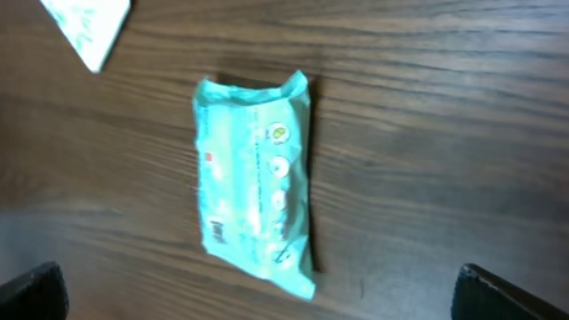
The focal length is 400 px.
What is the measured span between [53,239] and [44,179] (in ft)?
0.231

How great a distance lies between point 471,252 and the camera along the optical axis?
0.645 ft

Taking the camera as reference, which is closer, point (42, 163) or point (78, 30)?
point (78, 30)

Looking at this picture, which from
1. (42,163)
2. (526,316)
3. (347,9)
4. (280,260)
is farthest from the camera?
(42,163)

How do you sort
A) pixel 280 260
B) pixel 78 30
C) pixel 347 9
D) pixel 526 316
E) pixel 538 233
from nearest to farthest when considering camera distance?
pixel 526 316
pixel 538 233
pixel 347 9
pixel 280 260
pixel 78 30

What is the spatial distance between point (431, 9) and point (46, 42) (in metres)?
0.343

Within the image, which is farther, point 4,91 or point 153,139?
point 4,91

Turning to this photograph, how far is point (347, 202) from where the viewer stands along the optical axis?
0.225m

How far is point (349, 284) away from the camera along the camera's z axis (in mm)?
237

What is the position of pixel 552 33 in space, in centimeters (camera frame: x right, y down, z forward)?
(10.5, -5.0, 16.0)

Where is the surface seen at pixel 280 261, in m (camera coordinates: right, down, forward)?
(-0.003, 0.059, 0.235)

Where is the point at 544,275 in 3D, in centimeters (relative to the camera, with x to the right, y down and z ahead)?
(11.2, 5.0, 18.2)

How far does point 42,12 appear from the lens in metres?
0.349

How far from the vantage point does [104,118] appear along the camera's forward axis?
0.332m

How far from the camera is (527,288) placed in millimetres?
187

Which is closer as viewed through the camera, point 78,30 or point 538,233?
point 538,233

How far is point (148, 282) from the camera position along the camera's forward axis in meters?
0.348

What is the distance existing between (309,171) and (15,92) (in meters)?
0.362

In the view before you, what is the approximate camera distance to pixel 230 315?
0.299 meters

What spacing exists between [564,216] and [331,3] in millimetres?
141

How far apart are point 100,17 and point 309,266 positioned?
0.761 feet

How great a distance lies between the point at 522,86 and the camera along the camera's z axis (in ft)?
0.555

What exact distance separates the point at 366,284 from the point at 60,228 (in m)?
0.341
